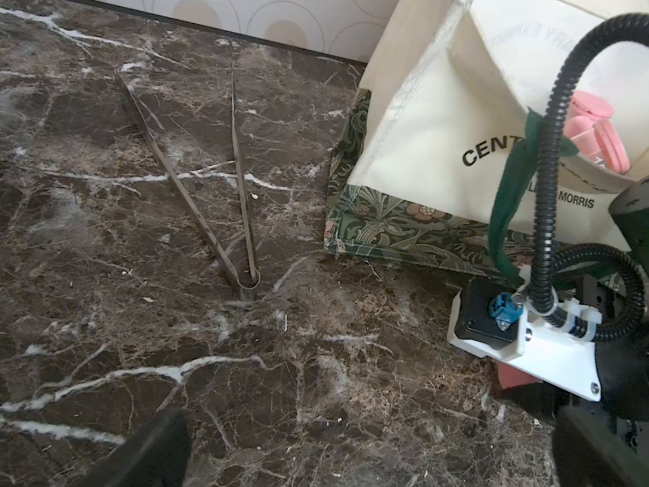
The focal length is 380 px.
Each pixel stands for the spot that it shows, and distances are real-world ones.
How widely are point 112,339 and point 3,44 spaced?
30.4 cm

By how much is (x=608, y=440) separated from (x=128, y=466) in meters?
0.097

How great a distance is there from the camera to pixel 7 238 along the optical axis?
0.309 metres

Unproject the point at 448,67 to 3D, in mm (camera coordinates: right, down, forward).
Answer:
(70, -93, 201)

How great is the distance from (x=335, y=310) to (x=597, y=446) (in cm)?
26.0

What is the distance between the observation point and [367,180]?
0.285 metres

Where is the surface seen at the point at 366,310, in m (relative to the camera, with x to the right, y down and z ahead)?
(0.039, 0.054, 0.337)

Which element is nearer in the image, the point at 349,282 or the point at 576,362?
the point at 576,362

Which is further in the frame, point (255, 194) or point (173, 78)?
point (173, 78)

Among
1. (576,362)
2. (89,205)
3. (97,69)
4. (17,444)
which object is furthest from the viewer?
(97,69)

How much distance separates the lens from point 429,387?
317 mm

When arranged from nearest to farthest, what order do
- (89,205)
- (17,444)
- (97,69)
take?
(17,444), (89,205), (97,69)

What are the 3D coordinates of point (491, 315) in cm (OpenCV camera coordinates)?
(10.0, 4.0, 21.9)

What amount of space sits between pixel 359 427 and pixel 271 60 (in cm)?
39.1

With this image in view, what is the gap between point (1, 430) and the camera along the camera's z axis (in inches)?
10.14

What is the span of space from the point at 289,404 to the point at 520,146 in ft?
0.751

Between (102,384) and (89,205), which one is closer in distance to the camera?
(102,384)

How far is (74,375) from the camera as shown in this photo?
0.277 metres

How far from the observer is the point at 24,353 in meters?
0.278

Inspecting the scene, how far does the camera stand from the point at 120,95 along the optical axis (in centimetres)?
39.0

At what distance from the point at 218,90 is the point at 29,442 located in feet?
1.045

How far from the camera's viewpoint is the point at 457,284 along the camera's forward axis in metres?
0.370

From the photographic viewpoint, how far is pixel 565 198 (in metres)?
0.284
